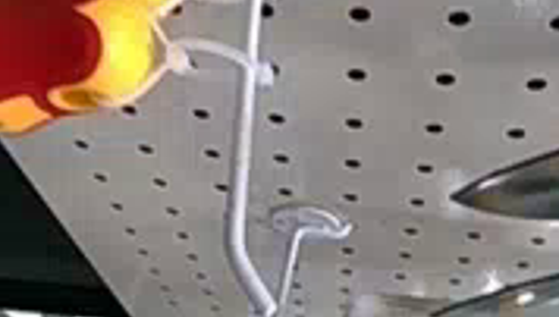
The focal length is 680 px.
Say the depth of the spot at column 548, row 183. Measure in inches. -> around 5.3 inches
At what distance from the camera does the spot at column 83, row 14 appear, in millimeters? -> around 143 millimeters
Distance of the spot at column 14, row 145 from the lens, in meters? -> around 0.301 meters
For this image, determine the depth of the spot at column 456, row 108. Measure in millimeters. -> around 238 millimeters
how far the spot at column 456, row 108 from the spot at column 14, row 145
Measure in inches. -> around 7.5 inches
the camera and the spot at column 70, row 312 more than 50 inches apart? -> nope
